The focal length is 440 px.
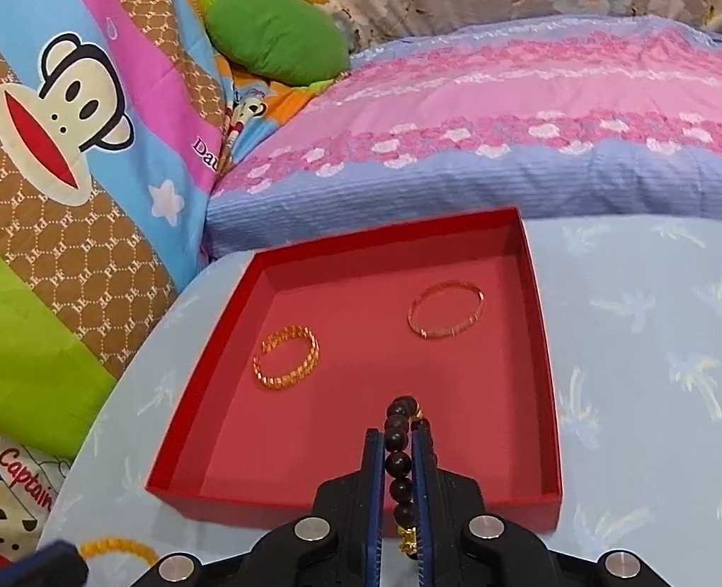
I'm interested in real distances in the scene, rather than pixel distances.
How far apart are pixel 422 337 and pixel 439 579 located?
263 millimetres

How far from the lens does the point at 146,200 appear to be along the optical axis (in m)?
0.486

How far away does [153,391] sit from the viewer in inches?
15.17

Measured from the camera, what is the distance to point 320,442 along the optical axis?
0.282m

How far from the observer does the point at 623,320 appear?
0.883ft

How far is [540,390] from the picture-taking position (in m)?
0.242

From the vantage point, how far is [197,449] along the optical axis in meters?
0.288

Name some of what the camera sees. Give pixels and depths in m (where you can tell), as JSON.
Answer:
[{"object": "thinner gold bangle", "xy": [447, 309]}, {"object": "pale blue table", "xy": [715, 391], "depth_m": 0.202}, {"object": "ribbed gold bangle", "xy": [287, 359]}, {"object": "dark bead bracelet", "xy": [400, 462]}]

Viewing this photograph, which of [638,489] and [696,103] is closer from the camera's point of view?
[638,489]

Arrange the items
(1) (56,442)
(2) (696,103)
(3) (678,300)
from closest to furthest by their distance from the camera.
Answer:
(3) (678,300)
(1) (56,442)
(2) (696,103)

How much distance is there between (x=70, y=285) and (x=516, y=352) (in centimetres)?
43.5

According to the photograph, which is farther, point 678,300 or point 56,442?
point 56,442

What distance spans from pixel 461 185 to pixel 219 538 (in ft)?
1.280

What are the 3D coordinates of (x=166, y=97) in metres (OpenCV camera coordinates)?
(-0.288, -0.292, 0.555)

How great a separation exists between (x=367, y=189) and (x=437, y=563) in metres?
0.448

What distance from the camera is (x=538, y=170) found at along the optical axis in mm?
404

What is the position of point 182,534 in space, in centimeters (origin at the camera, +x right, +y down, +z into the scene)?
(-13.0, 16.5, 25.7)

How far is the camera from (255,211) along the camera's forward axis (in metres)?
0.550
